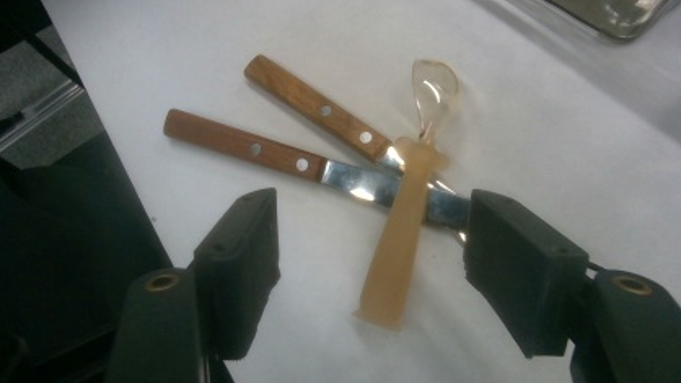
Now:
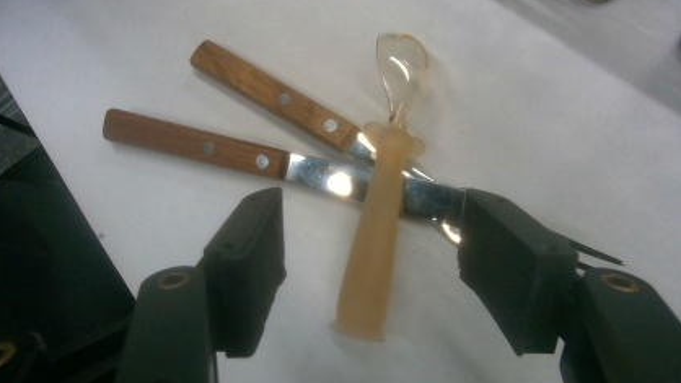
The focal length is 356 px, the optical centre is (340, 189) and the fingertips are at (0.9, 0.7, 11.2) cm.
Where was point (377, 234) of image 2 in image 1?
[400, 236]
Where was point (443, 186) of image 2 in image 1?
[464, 199]
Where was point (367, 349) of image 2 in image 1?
[383, 339]
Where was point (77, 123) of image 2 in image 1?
[141, 118]
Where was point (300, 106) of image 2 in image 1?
[339, 118]
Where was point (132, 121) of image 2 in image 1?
[190, 121]
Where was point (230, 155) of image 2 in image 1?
[274, 157]
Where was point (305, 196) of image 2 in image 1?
[337, 199]
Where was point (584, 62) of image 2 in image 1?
[602, 97]
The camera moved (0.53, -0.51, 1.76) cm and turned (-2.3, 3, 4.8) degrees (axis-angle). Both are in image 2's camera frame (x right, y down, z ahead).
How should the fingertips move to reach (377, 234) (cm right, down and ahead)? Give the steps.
Same point in image 1: (400, 236)
Lens distortion: small
With the camera's turn undone = (400, 236) rotated by (2.3, -3, -4.8) degrees = (384, 217)
Shift in y = 217 - 234 = -17 px
Pixels from centre = 217 - 189 = 28 px
Depth = (focal length * move down - pixels from centre * move ahead) / shift = (356 * (-0.51) - 28 * 1.76) / (-17) = (-181.56 - 49.28) / (-17) = -230.84 / (-17) = 13.6 cm
Right of the camera = (x - centre x) * depth / focal length = (377 - 340) * 13.6 / 356 = 1.4 cm
Down from the camera = (y - centre y) * depth / focal length = (234 - 189) * 13.6 / 356 = 1.7 cm
Offset = (right, down, depth) - fingertips = (1.4, 1.7, 13.6) - (0.9, 0.7, 11.2) = (0.5, 1.0, 2.4) cm
Would closing now pinch that exact spot? no
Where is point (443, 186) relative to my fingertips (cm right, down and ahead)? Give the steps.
Same point in image 1: (464, 199)
Lens distortion: small
With the camera's turn undone = (464, 199) rotated by (2.3, -3, -4.8) degrees = (443, 175)
Shift in y = 175 - 186 = -11 px
Pixels from centre = 175 - 189 = -14 px
Depth = (focal length * move down - pixels from centre * move ahead) / shift = (356 * (-0.51) - (-14) * 1.76) / (-11) = (-181.56 - (-24.64)) / (-11) = -156.92 / (-11) = 14.3 cm
Right of the camera = (x - centre x) * depth / focal length = (443 - 340) * 14.3 / 356 = 4.1 cm
Down from the camera = (y - centre y) * depth / focal length = (186 - 189) * 14.3 / 356 = -0.1 cm
Offset = (right, down, depth) - fingertips = (4.1, -0.1, 14.3) - (0.9, 0.7, 11.2) = (3.2, -0.8, 3.1) cm
Would closing now pinch that exact spot? no
